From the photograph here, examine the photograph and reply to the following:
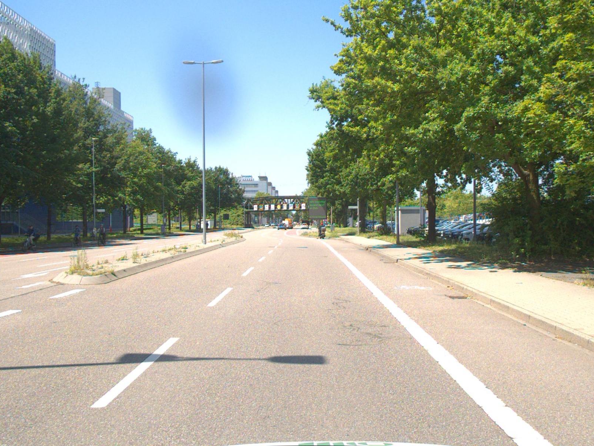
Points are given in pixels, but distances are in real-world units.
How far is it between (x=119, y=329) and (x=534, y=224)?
1598cm

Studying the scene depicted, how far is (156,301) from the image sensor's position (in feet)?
37.7

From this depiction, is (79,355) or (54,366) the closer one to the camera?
(54,366)

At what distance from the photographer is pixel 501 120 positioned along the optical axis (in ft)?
64.4

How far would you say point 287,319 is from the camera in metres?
9.39

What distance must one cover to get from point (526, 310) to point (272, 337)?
4.67 m

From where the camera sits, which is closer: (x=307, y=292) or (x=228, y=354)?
(x=228, y=354)

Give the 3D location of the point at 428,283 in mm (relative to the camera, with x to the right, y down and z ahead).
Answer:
(3434, 1490, 15547)

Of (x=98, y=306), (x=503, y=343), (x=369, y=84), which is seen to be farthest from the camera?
(x=369, y=84)

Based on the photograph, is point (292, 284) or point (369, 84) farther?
point (369, 84)

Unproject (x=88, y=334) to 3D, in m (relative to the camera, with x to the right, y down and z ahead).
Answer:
(-2.82, 1.44, 8.23)

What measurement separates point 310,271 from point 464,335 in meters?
10.5

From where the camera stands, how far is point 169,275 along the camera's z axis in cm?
1674

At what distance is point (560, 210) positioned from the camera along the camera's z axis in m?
20.6

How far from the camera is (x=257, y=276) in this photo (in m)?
16.8

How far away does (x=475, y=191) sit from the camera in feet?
90.9

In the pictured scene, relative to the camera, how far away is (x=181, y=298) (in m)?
11.9

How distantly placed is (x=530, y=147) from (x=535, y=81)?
2.07 metres

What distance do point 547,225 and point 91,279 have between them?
580 inches

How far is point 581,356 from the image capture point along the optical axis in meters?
7.07

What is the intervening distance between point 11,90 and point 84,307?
37.9m

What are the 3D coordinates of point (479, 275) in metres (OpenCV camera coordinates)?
(4.86, 1.34, 15.86)

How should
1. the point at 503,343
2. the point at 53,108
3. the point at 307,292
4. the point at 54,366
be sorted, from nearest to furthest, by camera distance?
the point at 54,366
the point at 503,343
the point at 307,292
the point at 53,108
